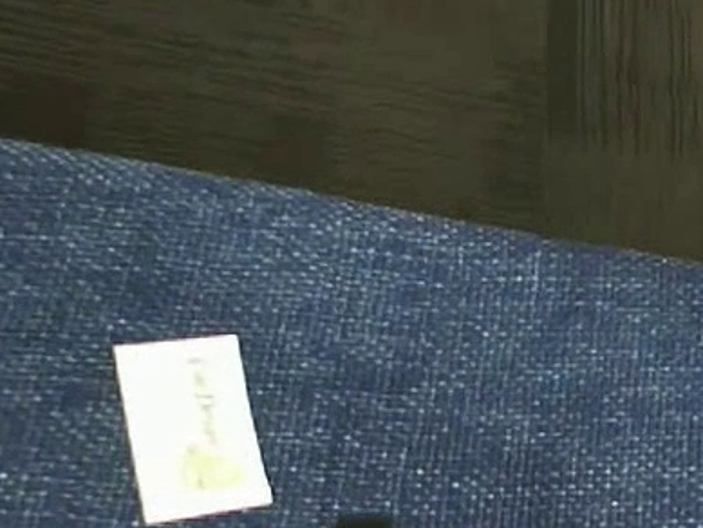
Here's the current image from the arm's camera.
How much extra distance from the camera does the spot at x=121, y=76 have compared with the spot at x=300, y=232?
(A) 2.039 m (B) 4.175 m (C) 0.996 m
C
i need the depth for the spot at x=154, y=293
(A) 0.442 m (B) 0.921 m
A
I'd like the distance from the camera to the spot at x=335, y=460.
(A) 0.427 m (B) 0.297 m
A
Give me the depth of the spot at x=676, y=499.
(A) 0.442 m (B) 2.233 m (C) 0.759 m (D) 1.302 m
A
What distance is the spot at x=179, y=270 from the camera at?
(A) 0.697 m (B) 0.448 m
B
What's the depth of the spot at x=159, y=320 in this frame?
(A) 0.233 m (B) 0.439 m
B
